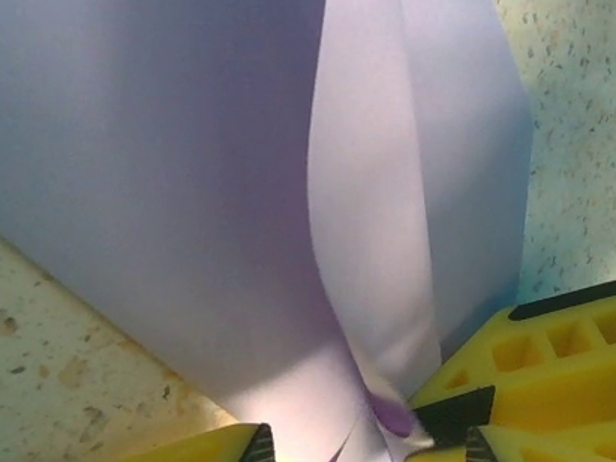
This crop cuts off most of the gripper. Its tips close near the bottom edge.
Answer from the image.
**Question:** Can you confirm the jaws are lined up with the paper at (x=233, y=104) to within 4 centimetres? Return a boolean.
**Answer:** False

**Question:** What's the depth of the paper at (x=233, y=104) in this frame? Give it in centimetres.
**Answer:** 8.8

